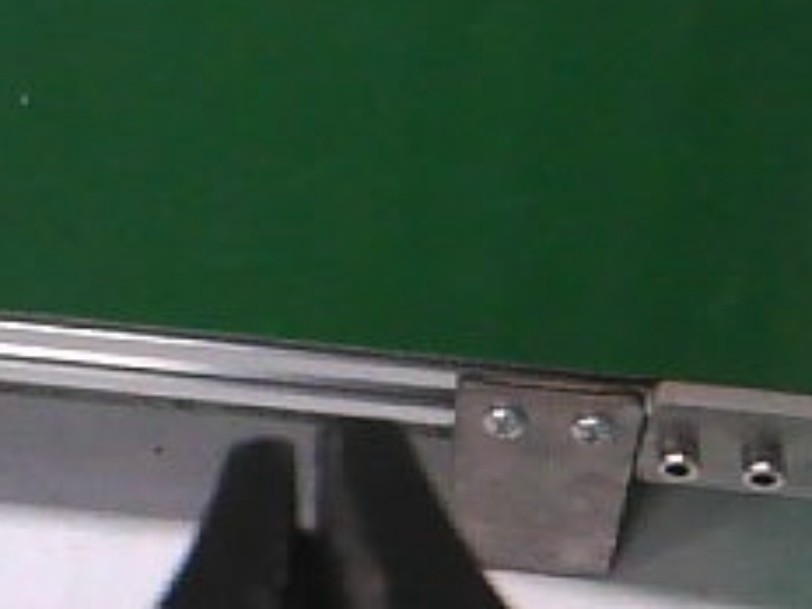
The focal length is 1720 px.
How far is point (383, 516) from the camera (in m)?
0.098
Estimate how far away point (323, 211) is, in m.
0.326
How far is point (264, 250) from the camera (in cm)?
32.1
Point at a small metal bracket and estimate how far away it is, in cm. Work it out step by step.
Position in the image: (544, 449)
Edge pixels: (451, 468), (629, 482)
Size in pixels = sqrt((629 - 451)^2 + (482 - 468)^2) = 179 px
Physical size: about 3.3 cm
Distance = focal length * physical size / size in pixels = 1720 * 3.3 / 179 = 31.7 cm
